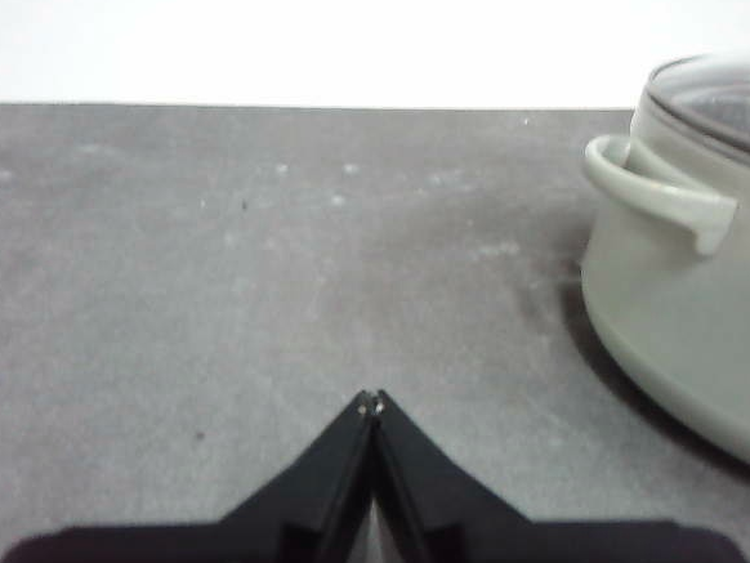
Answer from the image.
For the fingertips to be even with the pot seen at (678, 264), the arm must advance 12 centimeters.
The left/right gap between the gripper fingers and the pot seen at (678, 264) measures 13 centimeters to the right.
